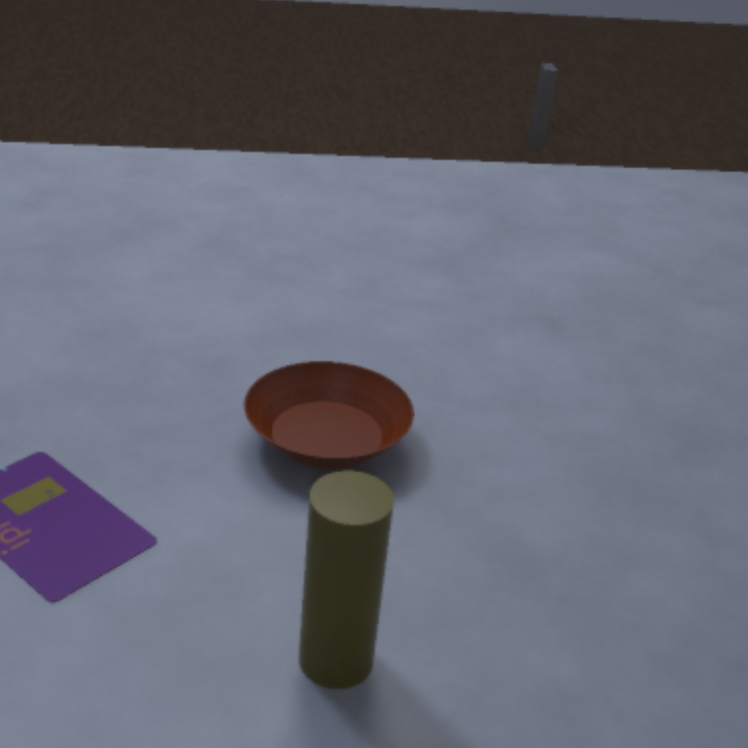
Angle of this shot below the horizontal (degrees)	32
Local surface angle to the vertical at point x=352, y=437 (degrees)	90
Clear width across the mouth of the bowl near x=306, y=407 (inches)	3.1
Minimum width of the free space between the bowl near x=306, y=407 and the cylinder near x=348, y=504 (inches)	3.3
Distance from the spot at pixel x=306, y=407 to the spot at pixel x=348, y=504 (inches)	7.1
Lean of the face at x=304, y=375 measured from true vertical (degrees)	38
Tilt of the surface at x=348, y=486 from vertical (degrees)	90
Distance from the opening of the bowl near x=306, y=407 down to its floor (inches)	0.6
